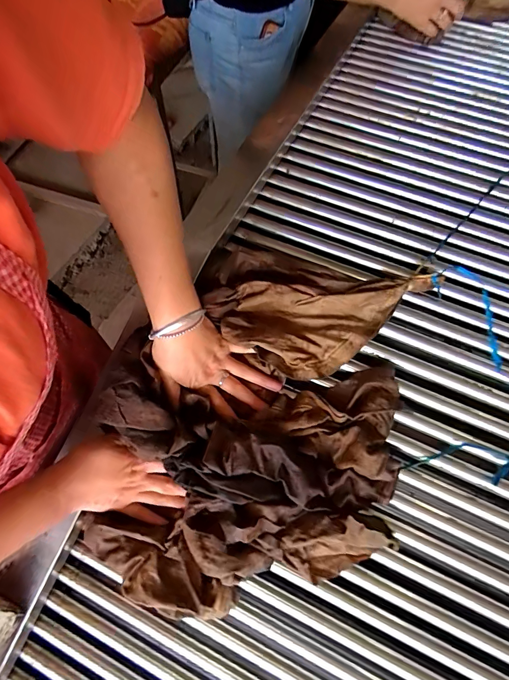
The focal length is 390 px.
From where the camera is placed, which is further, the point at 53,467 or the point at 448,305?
the point at 448,305

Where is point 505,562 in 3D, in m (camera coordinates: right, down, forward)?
(0.281, 0.249, 0.433)

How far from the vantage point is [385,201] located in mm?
613

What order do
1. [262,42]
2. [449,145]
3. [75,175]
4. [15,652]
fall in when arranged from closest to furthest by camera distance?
[15,652]
[449,145]
[262,42]
[75,175]

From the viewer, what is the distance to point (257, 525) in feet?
1.360

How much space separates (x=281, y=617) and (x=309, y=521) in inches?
4.83

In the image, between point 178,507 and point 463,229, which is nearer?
point 178,507

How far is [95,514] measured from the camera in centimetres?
45.8

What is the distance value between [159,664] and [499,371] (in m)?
0.539

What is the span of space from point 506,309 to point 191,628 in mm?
570

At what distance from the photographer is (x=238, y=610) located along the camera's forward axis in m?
0.453

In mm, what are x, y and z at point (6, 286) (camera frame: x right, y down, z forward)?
(-148, -32, 231)

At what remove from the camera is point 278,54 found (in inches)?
34.06

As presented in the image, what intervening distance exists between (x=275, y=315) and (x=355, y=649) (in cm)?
39.4

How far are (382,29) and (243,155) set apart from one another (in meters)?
0.461

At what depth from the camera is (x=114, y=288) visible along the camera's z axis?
1.746 m

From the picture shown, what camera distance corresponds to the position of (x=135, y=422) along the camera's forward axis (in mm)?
429

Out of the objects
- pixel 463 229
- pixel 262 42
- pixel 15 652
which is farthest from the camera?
pixel 262 42

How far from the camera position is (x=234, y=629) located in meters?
0.452

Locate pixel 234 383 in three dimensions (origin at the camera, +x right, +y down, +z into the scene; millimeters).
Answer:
(-24, 54, 483)

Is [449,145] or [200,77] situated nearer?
[449,145]

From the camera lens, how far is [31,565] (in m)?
0.459
